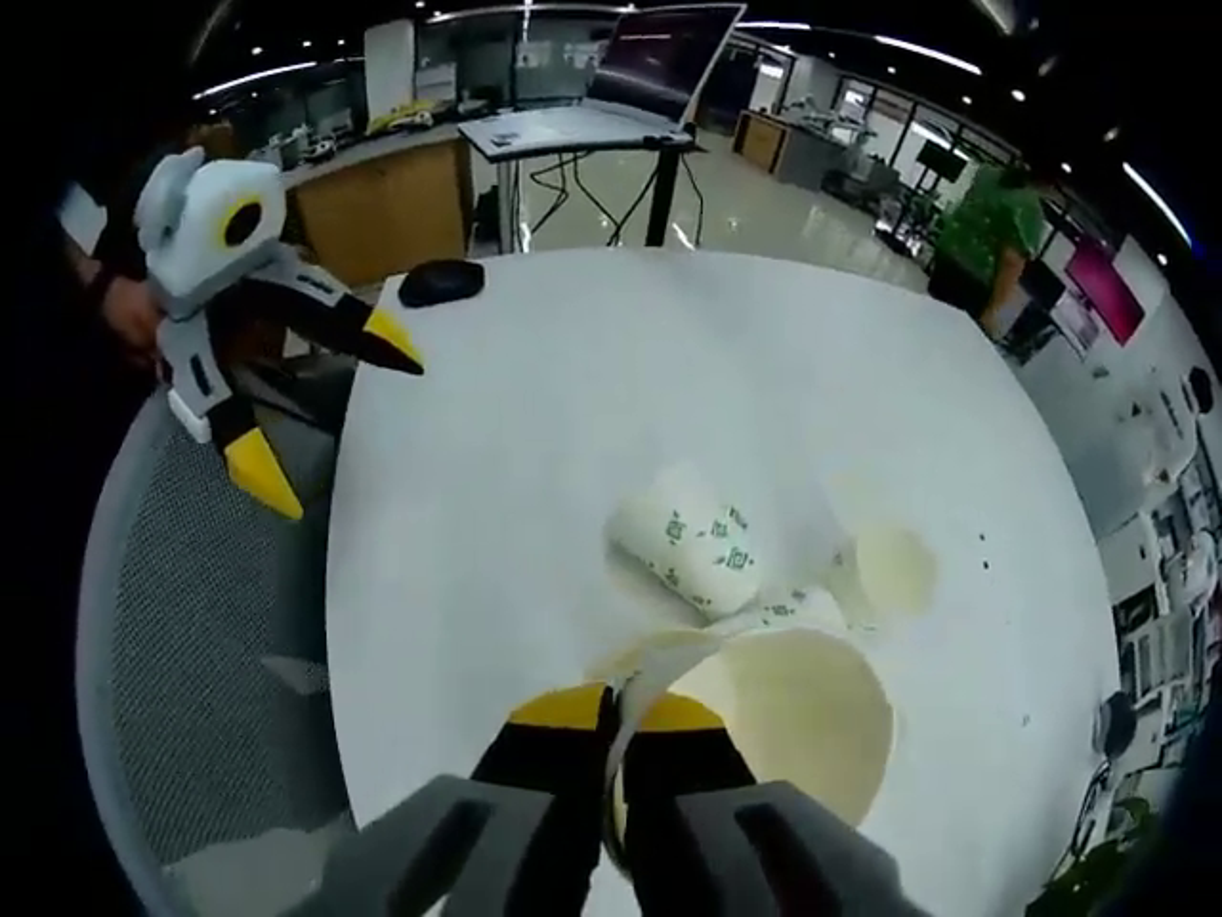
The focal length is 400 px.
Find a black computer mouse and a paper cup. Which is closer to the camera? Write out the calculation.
Black computer mouse: at (434, 281), depth ≈ 35.4 cm
Paper cup: at (690, 535), depth ≈ 20.5 cm
Compare the depths: 20.5 < 35.4
Answer: paper cup
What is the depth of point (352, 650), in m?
0.204
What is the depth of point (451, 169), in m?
1.093
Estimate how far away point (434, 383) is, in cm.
31.3
